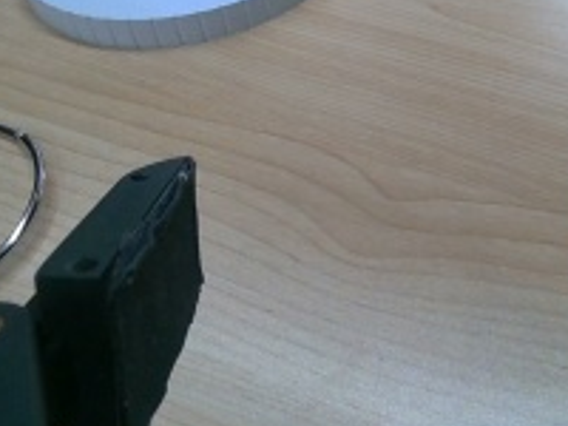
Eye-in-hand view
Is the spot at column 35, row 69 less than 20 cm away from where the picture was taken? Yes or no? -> no
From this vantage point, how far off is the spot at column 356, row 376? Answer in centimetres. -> 17.6 cm
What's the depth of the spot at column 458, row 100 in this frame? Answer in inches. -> 9.2 in
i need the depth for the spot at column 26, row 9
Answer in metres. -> 0.306 m
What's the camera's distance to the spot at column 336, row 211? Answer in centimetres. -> 21.0 cm
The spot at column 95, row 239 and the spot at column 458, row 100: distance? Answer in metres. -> 0.186 m
